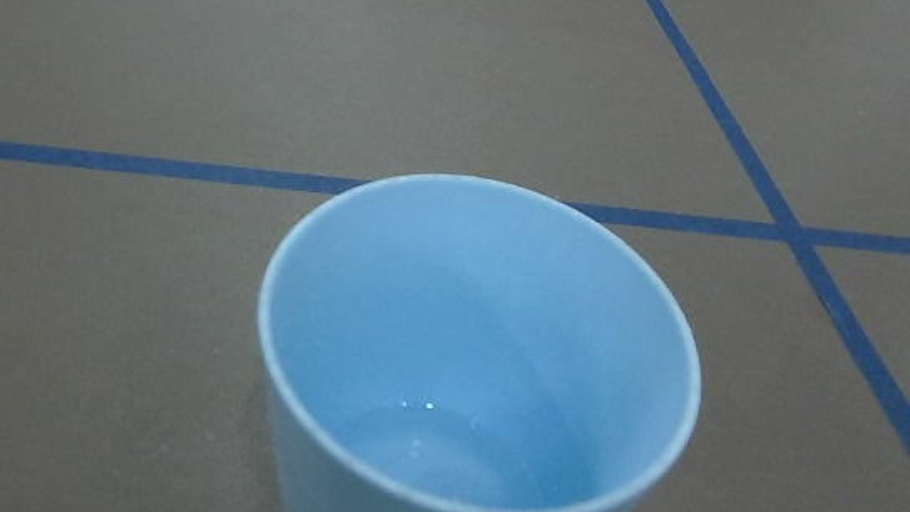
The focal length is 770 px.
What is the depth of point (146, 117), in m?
0.31
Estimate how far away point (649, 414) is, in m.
0.14
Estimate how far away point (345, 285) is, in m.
0.17
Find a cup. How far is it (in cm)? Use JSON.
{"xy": [484, 372], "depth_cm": 18.8}
